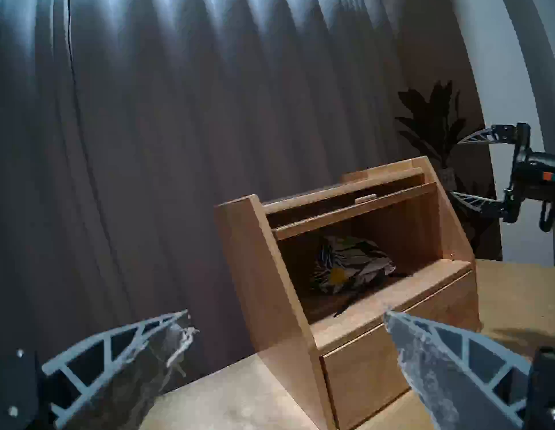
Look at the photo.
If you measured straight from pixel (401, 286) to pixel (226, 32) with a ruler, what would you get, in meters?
Around 1.395 m

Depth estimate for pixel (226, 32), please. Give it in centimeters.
Around 131.8 cm

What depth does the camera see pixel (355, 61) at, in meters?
Around 1.628 m

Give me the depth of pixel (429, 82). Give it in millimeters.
Around 1686 mm

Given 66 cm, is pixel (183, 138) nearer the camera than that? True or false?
False

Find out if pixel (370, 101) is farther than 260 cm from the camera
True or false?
False

